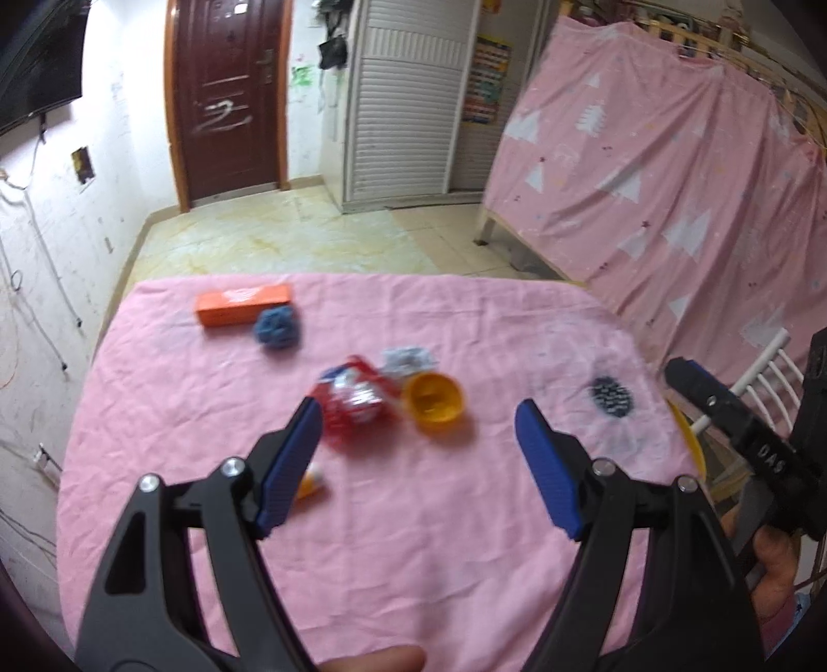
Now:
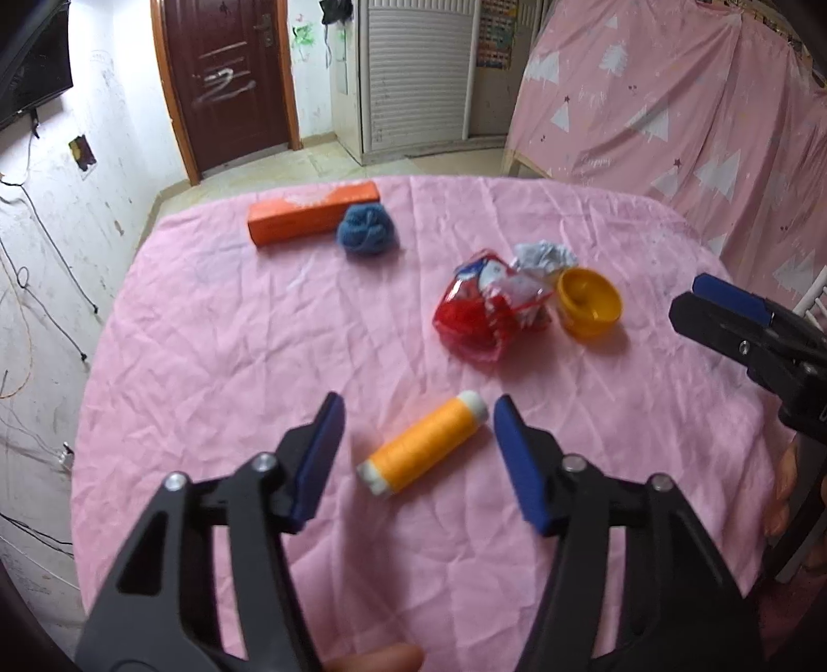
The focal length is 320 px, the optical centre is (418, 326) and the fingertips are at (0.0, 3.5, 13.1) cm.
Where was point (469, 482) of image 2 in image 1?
[306, 525]
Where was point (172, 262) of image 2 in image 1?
[143, 327]
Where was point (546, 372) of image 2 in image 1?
[386, 456]
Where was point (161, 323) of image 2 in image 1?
[132, 377]
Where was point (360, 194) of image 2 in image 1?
[276, 296]
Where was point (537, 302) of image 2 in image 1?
[371, 406]
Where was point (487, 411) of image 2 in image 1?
[324, 479]
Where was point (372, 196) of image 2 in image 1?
[284, 300]
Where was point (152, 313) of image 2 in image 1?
[126, 368]
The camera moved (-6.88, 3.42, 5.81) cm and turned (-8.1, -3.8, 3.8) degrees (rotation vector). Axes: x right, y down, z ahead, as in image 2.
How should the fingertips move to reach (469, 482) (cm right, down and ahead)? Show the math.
In image 1: (306, 525)
Lens distortion: too large to triangulate
Depth: about 11.9 cm
Right of the camera: about 2.1 cm
Down from the camera: about 6.4 cm
Offset = (right, down, depth) - fingertips = (2.1, 6.4, 11.9) - (0.0, 3.5, 13.1) = (2.1, 2.9, -1.2) cm
If I closed now, would that point be between the fingertips? no
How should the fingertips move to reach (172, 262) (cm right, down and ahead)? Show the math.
In image 1: (143, 327)
Lens distortion: too large to triangulate
Depth: about 18.7 cm
Right of the camera: about -18.8 cm
Down from the camera: about -4.9 cm
Offset = (right, down, depth) - fingertips = (-18.8, -4.9, 18.7) - (0.0, 3.5, 13.1) = (-18.8, -8.4, 5.6) cm
If I closed now, would that point be between the fingertips? no
